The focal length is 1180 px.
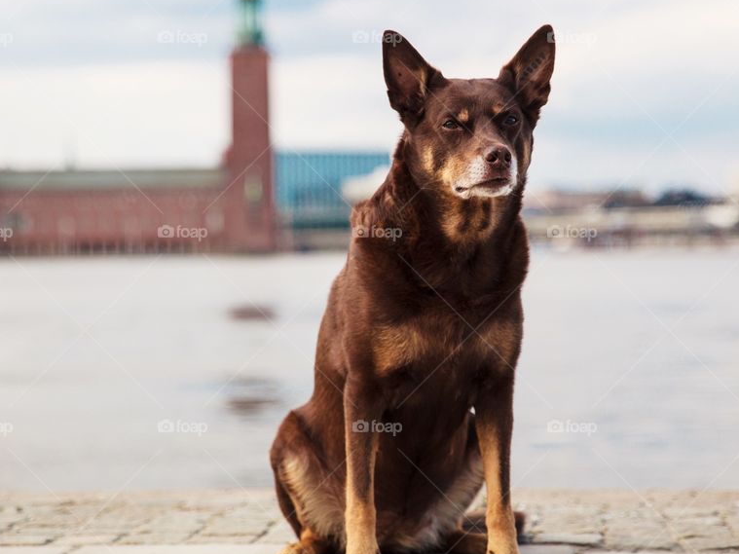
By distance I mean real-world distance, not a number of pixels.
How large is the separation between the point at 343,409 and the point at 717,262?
7120 centimetres

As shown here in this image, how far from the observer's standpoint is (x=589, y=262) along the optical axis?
80017 millimetres

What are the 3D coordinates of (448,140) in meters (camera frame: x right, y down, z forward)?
(0.22, -0.39, 3.37)

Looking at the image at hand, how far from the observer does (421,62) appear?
344 centimetres

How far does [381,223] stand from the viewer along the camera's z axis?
11.4 feet

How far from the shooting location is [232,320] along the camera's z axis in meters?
21.4

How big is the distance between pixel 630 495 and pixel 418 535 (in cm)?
163

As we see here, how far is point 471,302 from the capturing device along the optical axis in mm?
3384

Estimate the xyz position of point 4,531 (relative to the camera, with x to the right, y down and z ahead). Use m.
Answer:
(-1.43, 0.99, 4.62)

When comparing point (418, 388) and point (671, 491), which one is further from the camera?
point (671, 491)

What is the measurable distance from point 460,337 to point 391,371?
22 centimetres

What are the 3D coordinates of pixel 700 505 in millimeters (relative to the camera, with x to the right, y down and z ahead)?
(1357, 938, 4870)

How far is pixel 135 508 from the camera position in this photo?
5102mm

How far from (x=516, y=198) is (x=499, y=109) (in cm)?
26

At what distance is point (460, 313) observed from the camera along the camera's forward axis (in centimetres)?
338

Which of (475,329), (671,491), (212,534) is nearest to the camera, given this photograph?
(475,329)

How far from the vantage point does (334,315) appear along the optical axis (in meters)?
3.64

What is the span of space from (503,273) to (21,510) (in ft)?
8.87

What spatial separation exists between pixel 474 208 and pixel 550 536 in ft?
4.69

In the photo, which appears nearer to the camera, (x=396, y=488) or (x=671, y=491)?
(x=396, y=488)

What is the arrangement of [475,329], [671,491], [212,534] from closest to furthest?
[475,329]
[212,534]
[671,491]

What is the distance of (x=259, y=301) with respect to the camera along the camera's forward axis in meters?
29.4

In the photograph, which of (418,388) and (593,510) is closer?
(418,388)
